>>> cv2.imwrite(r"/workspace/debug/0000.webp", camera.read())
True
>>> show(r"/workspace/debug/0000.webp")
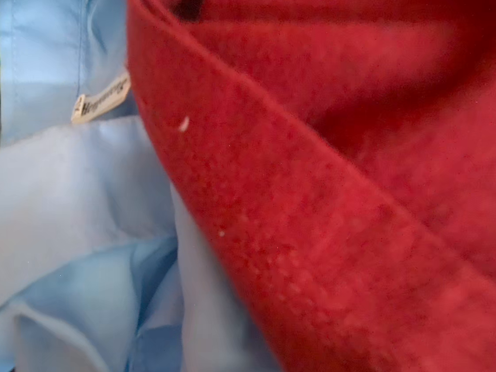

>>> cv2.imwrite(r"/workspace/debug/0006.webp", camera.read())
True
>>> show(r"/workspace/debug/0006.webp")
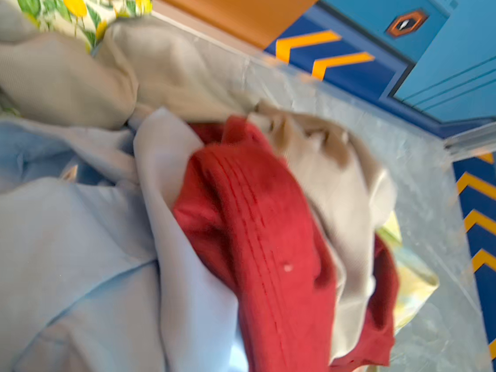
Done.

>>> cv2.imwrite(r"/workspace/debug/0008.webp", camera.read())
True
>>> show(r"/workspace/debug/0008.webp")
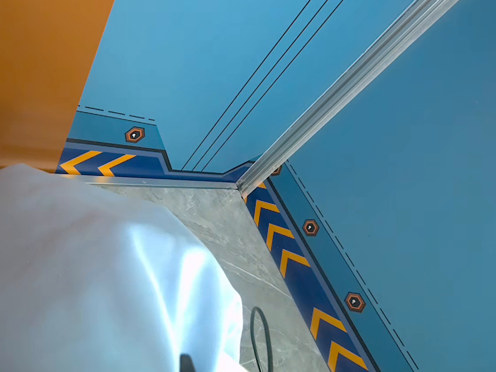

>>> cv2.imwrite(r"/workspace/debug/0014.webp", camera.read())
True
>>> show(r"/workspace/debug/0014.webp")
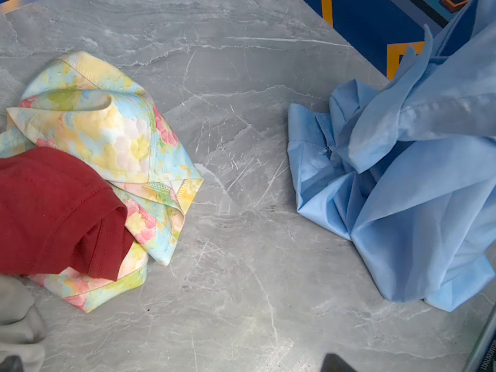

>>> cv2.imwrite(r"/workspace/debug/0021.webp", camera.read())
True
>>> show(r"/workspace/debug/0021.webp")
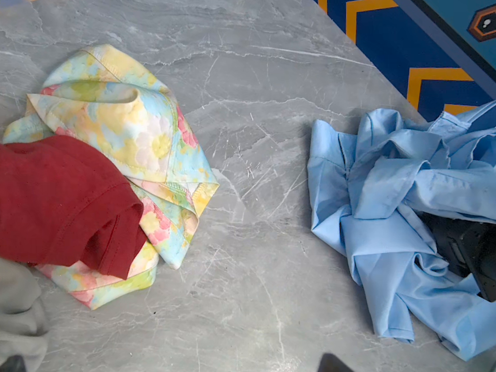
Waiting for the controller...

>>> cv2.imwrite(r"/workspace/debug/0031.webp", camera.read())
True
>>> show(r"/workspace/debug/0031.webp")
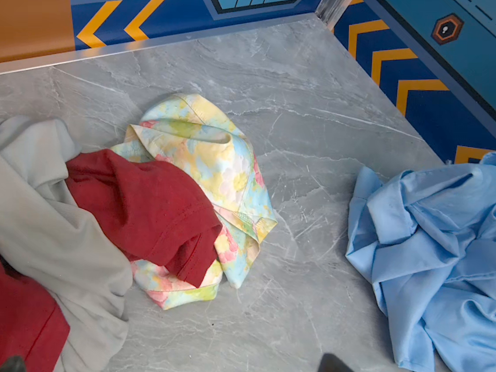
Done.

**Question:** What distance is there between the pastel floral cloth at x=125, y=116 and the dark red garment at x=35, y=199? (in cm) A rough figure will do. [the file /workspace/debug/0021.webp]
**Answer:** 10 centimetres

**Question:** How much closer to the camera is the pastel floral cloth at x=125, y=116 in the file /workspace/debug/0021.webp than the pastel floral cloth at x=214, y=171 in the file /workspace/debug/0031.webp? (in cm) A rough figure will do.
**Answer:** 8 centimetres

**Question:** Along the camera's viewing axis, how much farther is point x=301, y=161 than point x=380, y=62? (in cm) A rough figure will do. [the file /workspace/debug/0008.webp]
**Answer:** 13 centimetres

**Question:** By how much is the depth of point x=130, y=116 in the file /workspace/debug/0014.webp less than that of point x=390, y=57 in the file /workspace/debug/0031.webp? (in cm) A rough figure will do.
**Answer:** 49 centimetres

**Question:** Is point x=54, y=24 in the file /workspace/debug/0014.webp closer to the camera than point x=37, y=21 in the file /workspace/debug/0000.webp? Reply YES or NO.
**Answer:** NO

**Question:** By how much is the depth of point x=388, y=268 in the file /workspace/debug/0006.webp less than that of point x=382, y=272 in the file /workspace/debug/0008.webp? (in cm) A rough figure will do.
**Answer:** 52 centimetres

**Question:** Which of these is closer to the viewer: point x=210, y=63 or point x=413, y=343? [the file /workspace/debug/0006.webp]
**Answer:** Point x=210, y=63

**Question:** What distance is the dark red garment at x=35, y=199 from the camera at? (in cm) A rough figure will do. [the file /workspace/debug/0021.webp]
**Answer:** 18 centimetres

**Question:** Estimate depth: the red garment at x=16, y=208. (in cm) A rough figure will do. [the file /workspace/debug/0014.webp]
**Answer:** 18 centimetres

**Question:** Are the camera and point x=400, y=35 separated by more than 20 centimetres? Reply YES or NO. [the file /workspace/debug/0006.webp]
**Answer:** YES

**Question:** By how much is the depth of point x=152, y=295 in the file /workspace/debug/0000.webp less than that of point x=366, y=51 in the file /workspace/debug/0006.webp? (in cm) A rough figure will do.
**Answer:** 43 centimetres

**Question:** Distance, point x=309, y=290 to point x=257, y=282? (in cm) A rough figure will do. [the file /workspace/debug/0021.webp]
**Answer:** 6 centimetres

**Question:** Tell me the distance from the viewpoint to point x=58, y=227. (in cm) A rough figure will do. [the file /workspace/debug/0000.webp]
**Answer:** 7 centimetres

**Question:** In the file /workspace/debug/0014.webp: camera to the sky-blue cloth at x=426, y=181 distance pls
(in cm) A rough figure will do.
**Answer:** 33 centimetres

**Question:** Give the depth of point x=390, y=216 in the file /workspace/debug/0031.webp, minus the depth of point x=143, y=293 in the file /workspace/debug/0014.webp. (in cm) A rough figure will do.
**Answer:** 14 centimetres

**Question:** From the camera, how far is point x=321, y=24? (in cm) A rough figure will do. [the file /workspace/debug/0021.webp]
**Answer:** 59 centimetres

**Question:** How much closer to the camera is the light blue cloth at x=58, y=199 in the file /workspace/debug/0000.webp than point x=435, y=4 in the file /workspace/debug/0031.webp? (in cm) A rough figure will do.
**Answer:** 59 centimetres

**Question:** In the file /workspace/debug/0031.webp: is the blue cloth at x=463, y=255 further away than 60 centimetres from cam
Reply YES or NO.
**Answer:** NO

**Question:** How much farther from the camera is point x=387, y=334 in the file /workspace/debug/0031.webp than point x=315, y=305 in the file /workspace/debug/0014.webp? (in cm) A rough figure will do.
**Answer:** 6 centimetres

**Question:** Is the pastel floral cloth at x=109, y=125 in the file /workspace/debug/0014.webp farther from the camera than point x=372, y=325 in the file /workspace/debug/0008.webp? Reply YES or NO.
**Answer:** NO

